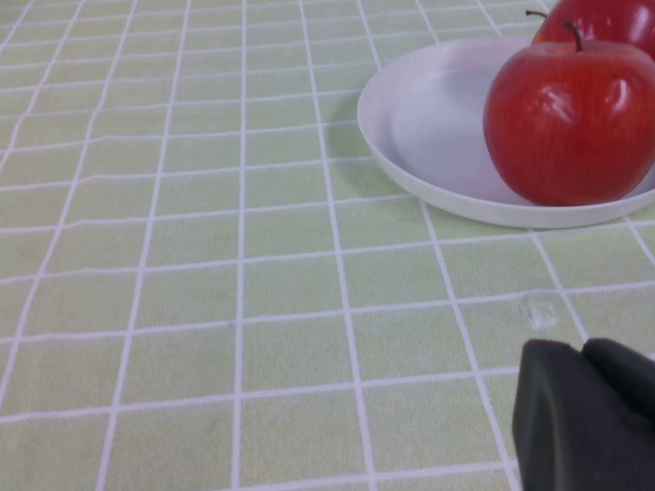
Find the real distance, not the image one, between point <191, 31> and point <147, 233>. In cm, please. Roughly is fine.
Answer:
Roughly 25 cm.
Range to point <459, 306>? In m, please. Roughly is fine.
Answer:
Roughly 0.29 m.
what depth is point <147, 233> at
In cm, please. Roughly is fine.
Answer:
Roughly 34 cm.
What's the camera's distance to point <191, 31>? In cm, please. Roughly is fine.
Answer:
Roughly 52 cm.
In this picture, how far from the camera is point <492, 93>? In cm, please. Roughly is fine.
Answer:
Roughly 32 cm.
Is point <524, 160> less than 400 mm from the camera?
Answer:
Yes.
